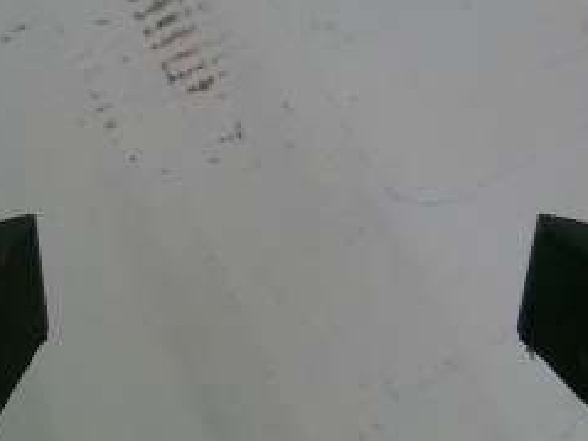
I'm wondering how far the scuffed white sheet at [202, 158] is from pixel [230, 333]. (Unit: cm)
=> I get 9.1 centimeters.
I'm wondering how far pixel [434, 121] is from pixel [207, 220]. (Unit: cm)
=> I get 14.2 centimeters.
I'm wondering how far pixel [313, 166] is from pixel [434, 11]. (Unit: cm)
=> I get 13.3 centimeters.
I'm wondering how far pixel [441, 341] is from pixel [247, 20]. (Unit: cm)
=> I get 20.4 centimeters.
